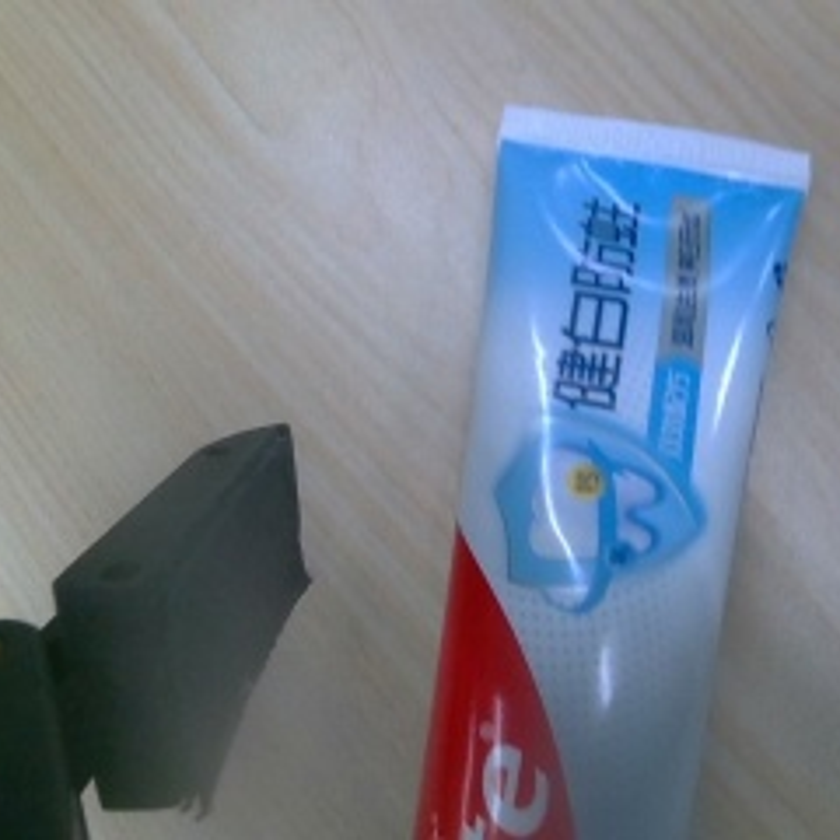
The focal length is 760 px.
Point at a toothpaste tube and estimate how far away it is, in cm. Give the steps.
Location: (645, 215)
Opposite edges: (466, 473), (737, 506)
Span in pixels = √((737 - 466)² + (506 - 473)²) = 273 px
Actual span ≈ 4.4 cm
Depth = focal length · actual span / span in pixels = 760 · 4.4 / 273 = 12.2 cm
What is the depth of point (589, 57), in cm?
15.4
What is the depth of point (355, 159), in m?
0.152
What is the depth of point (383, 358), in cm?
14.6
